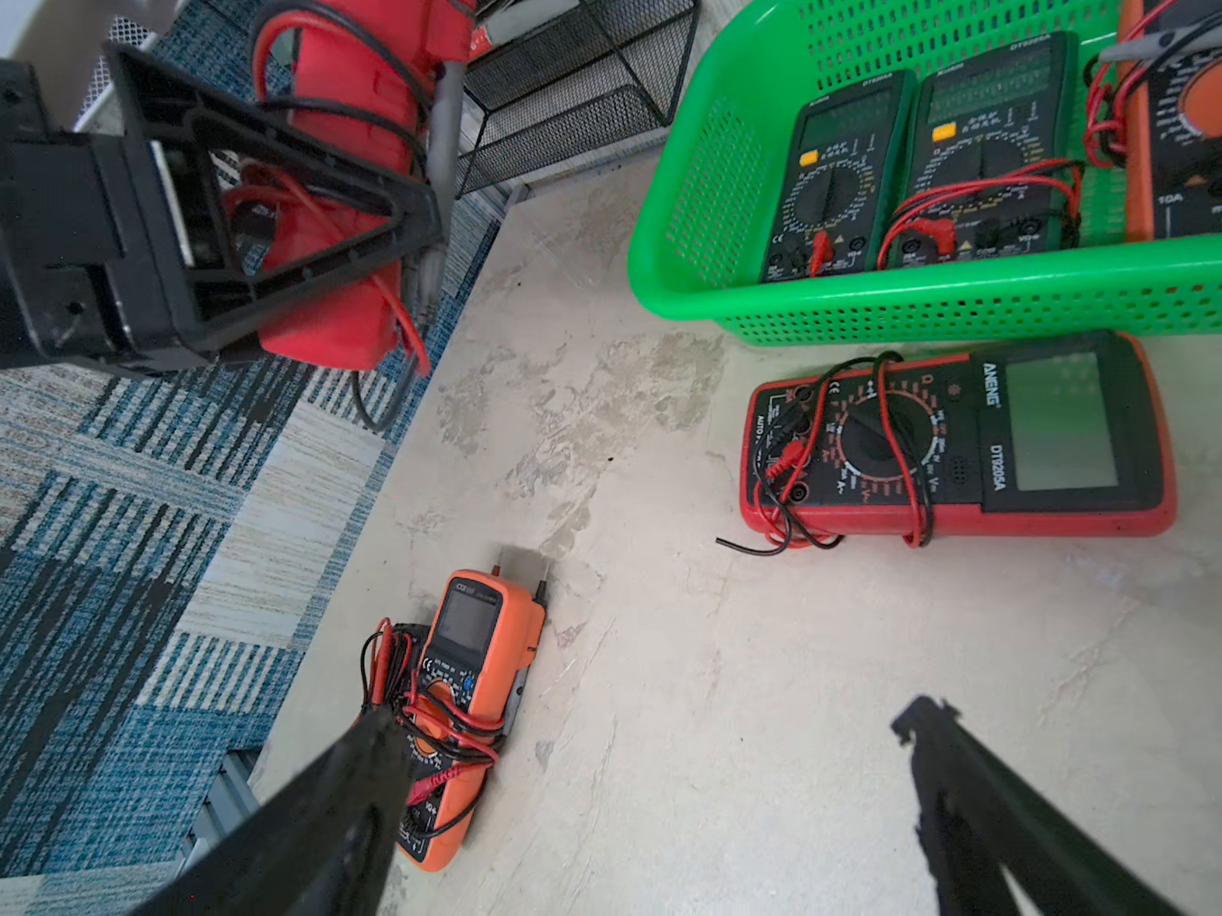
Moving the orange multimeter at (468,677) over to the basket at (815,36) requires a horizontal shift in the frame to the right.
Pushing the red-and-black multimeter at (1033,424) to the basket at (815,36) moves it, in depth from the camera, farther
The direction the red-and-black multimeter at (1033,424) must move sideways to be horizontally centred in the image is left.
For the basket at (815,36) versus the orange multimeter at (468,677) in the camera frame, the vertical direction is up.
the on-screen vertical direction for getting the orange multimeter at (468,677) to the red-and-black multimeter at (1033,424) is up
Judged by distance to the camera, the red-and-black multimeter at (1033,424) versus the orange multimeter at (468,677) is closer.
